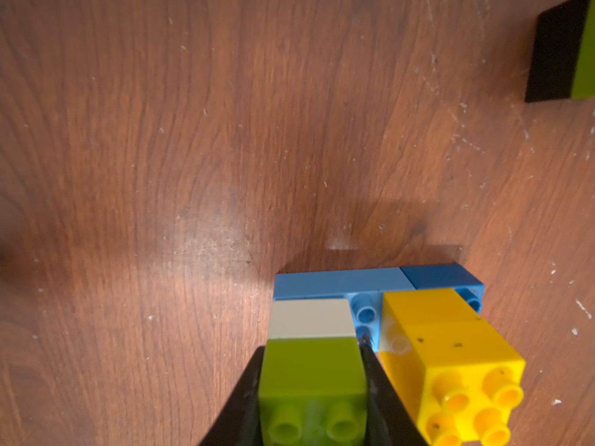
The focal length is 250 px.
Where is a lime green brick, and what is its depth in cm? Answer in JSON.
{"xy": [312, 378], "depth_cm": 7.1}
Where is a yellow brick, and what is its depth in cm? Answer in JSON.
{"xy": [453, 367], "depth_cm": 7.5}
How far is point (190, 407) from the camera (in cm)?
14.3
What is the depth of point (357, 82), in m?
0.103
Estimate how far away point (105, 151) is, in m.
0.101
